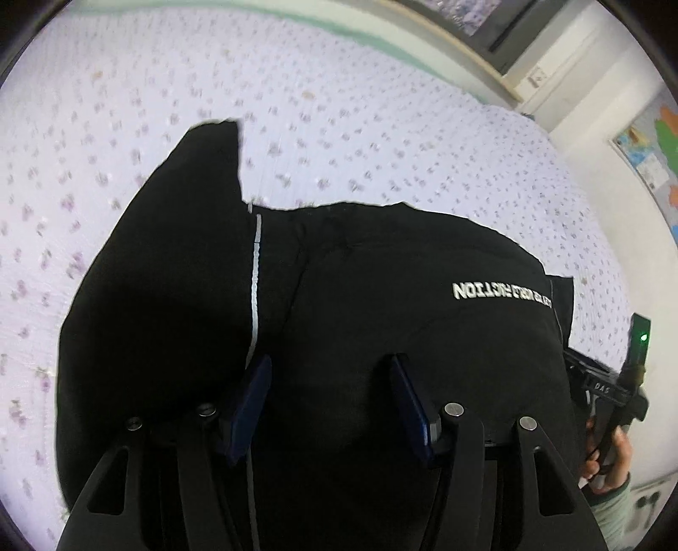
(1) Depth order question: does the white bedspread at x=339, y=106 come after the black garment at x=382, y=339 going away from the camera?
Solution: yep
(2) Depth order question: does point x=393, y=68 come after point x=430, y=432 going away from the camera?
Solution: yep
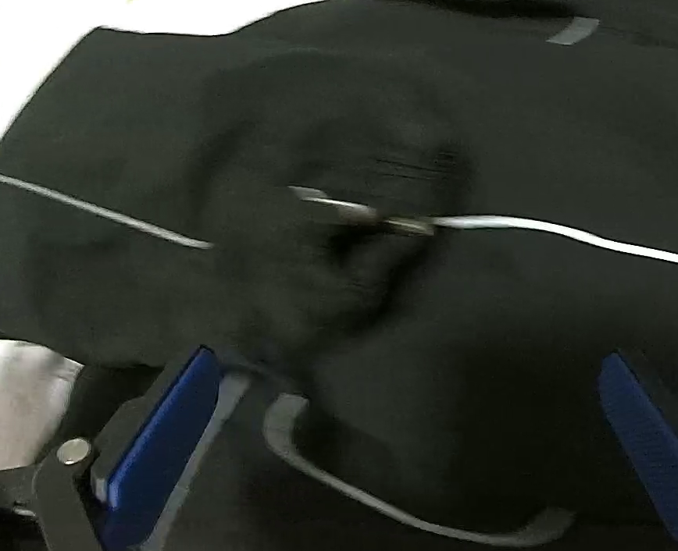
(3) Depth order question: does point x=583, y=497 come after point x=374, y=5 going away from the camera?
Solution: nope
